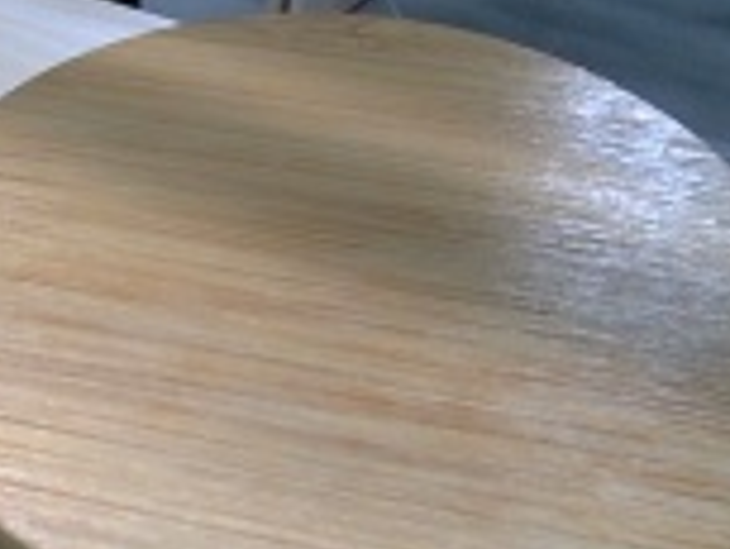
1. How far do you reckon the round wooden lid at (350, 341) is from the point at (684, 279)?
0.9 inches.
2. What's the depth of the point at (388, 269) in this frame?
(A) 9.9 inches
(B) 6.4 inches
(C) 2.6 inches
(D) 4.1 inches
C
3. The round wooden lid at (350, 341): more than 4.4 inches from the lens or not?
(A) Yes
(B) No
B
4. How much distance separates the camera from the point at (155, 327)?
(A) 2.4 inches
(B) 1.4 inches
A
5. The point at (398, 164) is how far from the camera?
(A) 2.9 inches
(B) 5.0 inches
A
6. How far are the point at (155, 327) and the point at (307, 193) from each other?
0.6 inches.
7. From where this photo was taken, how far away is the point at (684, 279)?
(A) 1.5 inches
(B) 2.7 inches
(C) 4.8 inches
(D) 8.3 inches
B
